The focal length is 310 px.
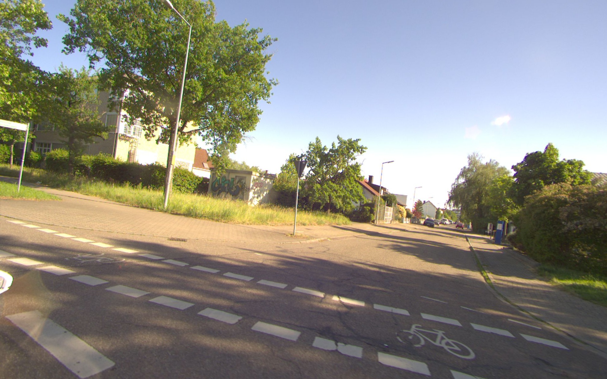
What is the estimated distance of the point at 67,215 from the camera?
10075mm

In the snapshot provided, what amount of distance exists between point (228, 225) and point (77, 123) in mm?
20549

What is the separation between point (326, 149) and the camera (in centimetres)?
2461

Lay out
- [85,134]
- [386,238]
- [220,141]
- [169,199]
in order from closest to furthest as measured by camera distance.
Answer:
[169,199], [386,238], [220,141], [85,134]

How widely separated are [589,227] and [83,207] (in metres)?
18.8

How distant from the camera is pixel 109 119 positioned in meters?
37.5

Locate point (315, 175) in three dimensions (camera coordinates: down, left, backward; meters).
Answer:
(-1.82, -0.89, -25.76)

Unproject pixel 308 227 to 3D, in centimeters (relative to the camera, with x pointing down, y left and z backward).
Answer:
(162, -22, -1748)

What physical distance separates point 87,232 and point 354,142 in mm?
21026

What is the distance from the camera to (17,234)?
6781 millimetres

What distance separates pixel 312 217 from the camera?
20.2 metres

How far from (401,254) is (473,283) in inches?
153

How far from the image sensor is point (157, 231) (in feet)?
31.9

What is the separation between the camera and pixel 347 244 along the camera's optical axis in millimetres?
13174

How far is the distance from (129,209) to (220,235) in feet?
18.8

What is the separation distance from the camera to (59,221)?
8.95 metres

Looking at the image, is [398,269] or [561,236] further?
[561,236]

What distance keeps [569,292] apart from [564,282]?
1.19m

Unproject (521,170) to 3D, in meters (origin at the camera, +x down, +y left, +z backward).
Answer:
(-1.78, -14.33, -20.60)

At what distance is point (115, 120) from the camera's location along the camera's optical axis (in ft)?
121

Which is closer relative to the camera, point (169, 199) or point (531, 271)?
point (531, 271)

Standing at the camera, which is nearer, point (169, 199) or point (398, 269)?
point (398, 269)

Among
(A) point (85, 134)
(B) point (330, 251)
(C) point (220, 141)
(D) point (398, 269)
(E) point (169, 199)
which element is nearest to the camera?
(D) point (398, 269)
